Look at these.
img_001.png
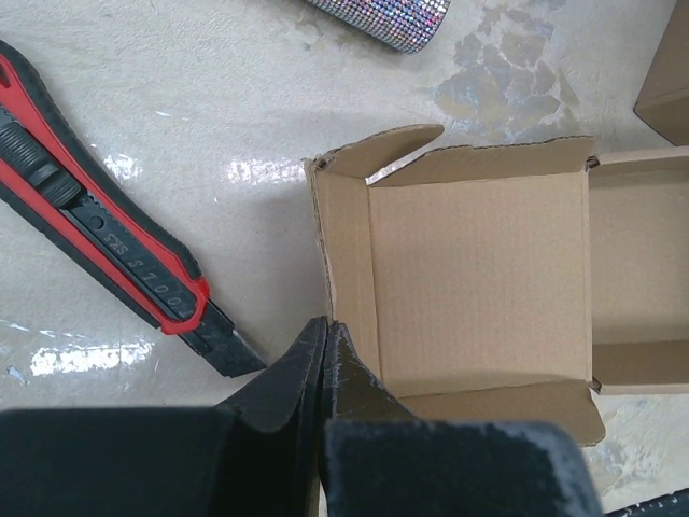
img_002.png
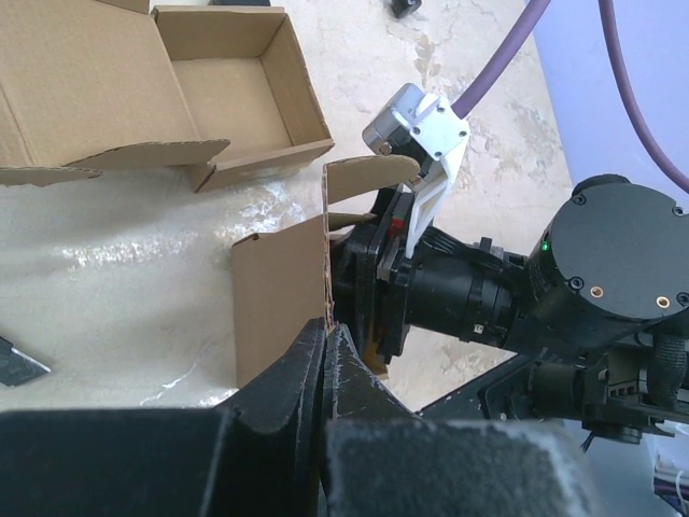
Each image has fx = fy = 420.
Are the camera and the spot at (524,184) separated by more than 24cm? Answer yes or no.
yes
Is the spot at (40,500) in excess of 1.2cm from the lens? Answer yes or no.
yes
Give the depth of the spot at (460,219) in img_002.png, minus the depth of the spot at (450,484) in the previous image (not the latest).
47.1cm
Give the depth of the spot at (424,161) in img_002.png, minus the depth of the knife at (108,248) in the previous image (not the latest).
2.6cm
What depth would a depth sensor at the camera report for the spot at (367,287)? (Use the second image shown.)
approx. 22.4cm
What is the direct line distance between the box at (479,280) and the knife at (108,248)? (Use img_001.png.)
approx. 15.9cm
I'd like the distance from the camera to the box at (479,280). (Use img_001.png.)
approx. 19.3cm
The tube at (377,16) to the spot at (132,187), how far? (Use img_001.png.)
approx. 12.9cm
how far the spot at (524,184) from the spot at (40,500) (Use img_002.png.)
approx. 64.0cm
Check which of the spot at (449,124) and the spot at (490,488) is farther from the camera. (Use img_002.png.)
the spot at (449,124)
